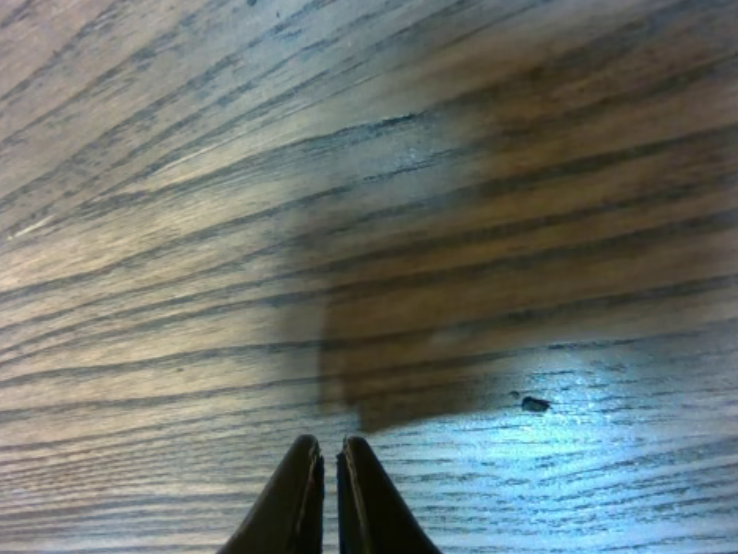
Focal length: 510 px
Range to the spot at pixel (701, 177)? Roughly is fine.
approx. 7 centimetres
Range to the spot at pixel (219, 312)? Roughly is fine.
approx. 10 centimetres
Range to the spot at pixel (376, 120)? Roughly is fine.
approx. 8 centimetres
